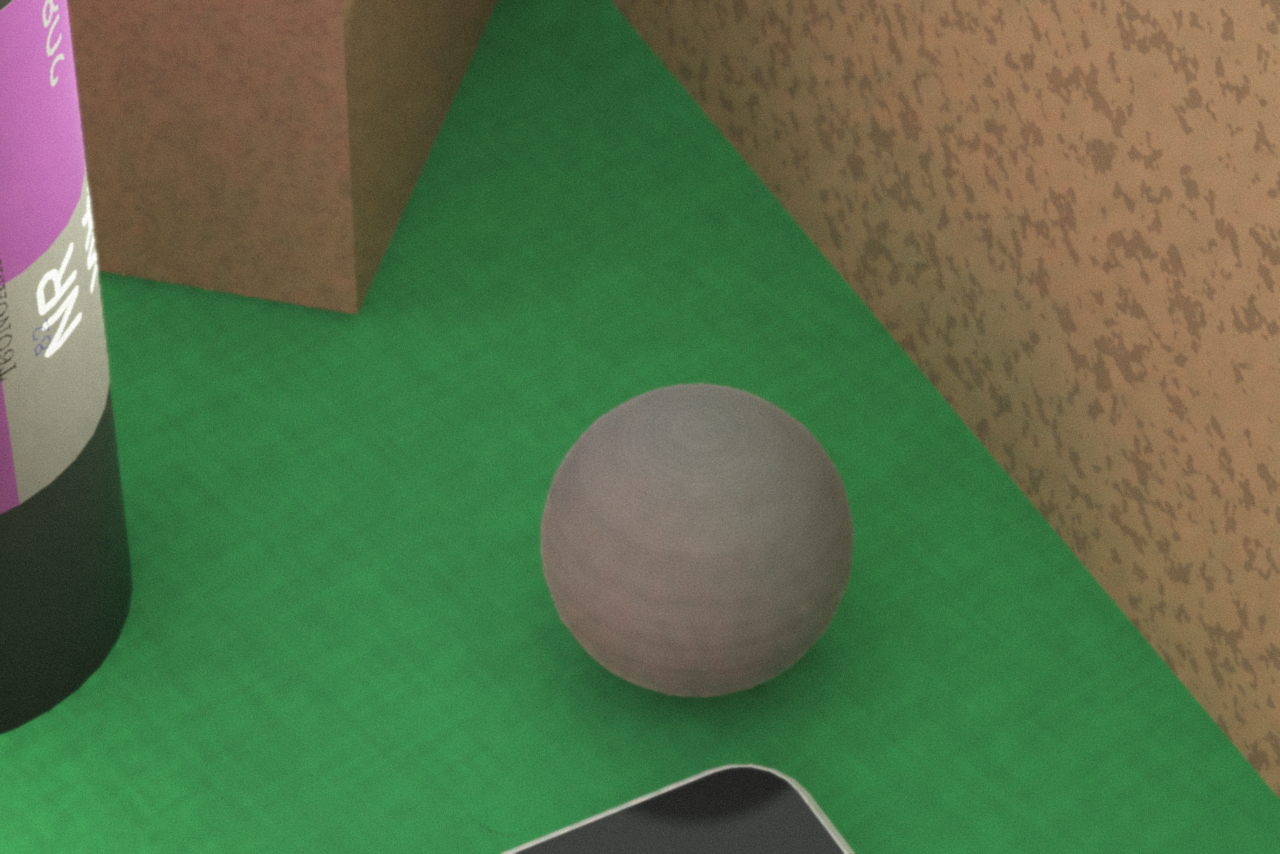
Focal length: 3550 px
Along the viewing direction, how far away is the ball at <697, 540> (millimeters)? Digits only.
465
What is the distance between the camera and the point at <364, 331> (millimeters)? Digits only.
549
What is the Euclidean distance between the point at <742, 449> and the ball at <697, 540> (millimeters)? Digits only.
14
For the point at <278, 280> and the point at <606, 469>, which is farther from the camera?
point at <278, 280>
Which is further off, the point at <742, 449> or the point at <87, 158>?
point at <87, 158>
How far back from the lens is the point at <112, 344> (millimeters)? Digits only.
546
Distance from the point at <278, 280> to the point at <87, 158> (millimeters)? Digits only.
35
